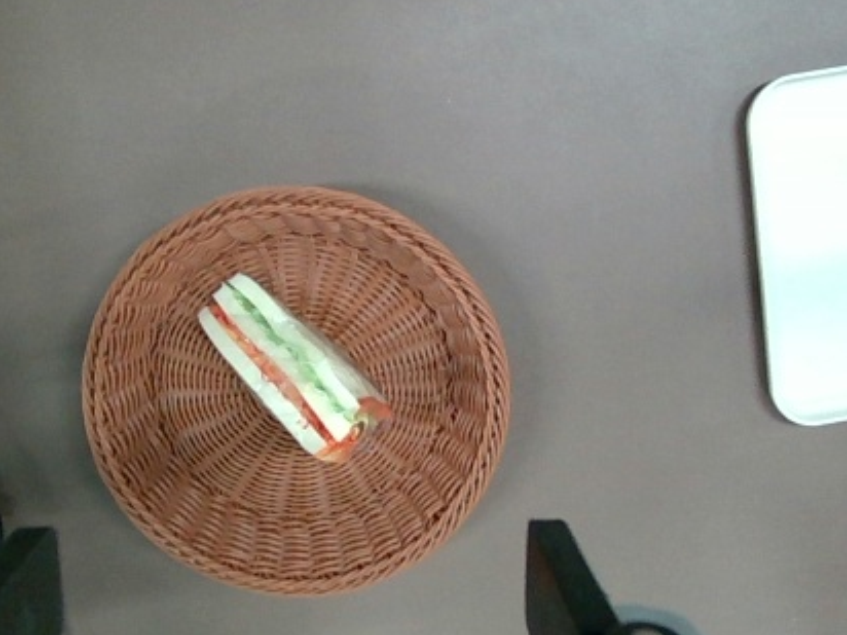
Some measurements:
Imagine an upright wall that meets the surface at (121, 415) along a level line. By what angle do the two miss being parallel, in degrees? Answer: 26
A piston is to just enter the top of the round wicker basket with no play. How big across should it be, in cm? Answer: 27.2
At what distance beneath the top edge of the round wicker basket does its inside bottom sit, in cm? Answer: 4.4
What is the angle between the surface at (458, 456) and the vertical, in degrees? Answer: 32
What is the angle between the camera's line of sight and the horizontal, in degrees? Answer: 77
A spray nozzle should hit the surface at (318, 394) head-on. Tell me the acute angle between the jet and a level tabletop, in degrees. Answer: 51
